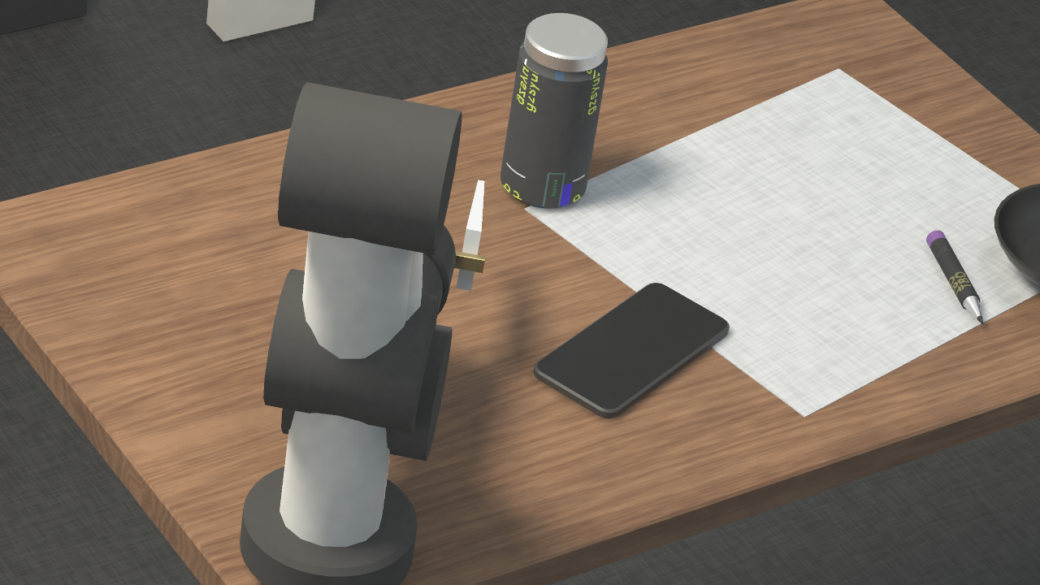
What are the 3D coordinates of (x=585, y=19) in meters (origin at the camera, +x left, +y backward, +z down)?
(-0.049, -2.669, -0.206)

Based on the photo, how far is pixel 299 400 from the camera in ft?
7.36

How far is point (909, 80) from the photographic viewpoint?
9.599ft

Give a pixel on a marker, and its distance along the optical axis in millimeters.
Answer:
[955,273], 2692 millimeters

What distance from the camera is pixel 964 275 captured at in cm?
268.9

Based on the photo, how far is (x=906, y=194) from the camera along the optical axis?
2.79m

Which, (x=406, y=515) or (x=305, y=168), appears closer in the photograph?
(x=305, y=168)

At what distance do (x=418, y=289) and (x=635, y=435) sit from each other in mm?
340

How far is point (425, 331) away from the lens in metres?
2.23

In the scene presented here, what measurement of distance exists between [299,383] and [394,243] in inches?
5.60

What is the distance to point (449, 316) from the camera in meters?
2.59

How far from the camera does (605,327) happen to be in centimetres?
259.0

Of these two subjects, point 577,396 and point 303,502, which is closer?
point 303,502

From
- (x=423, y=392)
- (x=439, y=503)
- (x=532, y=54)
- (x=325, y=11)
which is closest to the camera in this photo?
(x=423, y=392)

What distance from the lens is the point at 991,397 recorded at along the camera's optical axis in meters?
2.60

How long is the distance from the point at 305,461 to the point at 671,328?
0.41 m

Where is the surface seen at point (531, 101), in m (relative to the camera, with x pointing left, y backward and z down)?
(-0.009, -2.655, -0.143)

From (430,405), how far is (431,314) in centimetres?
6.9
